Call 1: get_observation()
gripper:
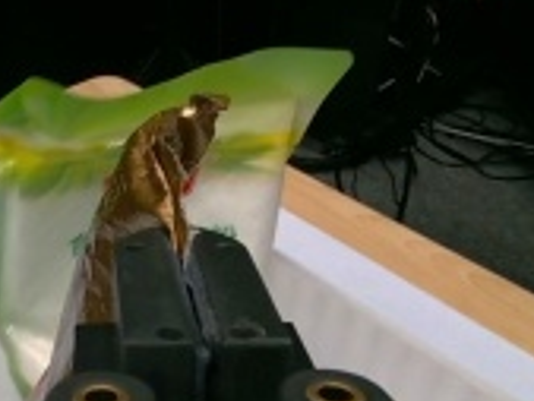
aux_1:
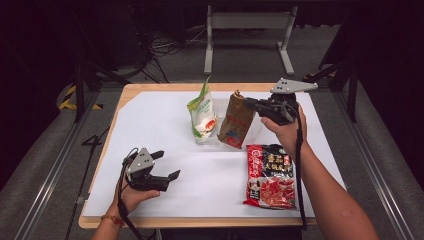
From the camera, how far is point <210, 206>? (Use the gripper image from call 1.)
Its depth is about 29.2 cm.
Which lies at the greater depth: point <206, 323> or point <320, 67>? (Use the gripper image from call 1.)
Point <320, 67> is the more distant one.
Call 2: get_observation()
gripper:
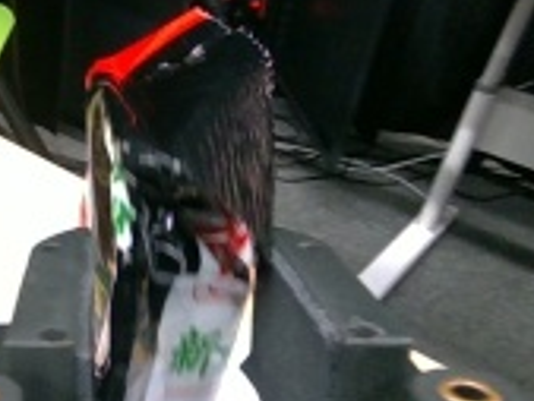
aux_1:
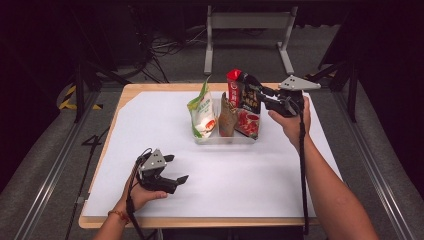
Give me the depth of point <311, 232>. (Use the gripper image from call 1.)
49.1 cm, roughly.
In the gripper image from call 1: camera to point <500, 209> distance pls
Point <500, 209> sits about 173.5 cm away.
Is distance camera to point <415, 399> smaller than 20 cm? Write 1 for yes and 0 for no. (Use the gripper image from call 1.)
0
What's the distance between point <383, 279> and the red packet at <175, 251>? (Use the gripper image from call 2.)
Estimated: 149.5 cm.
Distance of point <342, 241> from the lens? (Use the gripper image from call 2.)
Depth: 168.5 cm.
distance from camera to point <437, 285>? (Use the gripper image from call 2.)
I'd estimate 161.5 cm.
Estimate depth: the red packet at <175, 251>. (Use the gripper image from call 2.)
Roughly 8.4 cm.
